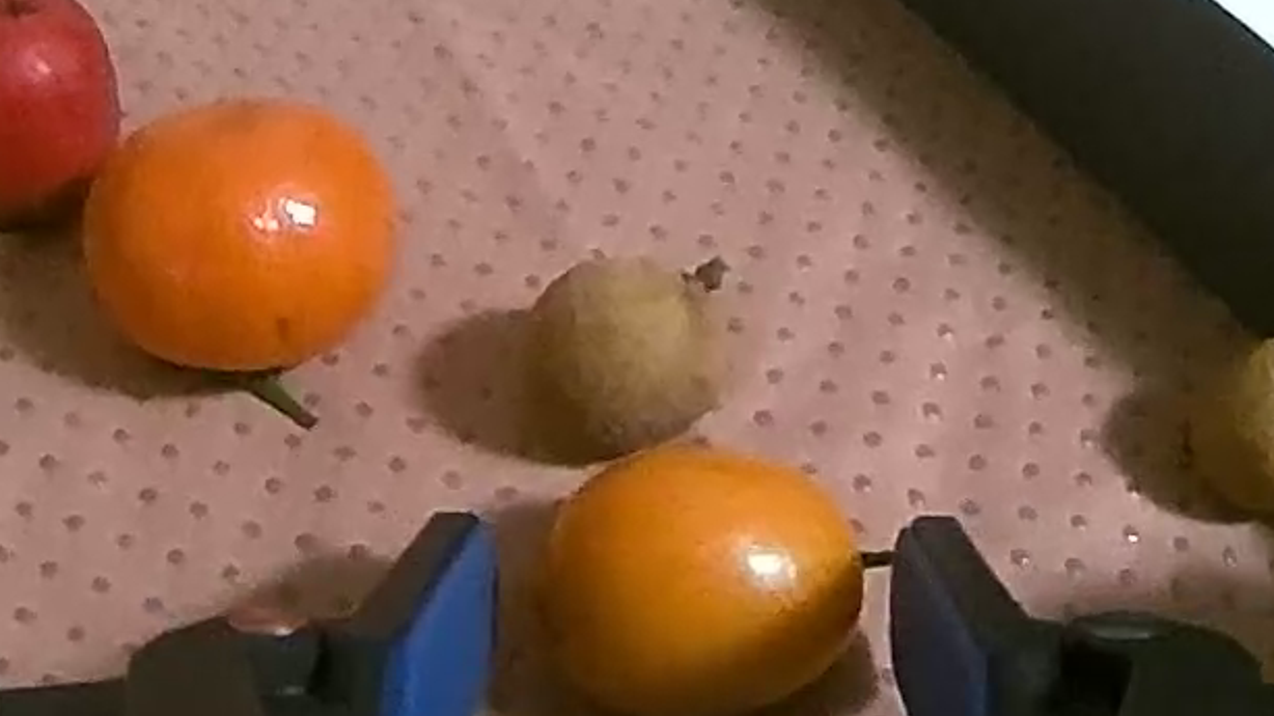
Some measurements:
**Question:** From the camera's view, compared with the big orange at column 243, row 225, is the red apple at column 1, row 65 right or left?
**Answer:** left

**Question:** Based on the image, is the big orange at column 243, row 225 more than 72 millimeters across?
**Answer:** no

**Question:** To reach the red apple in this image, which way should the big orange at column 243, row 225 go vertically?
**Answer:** up

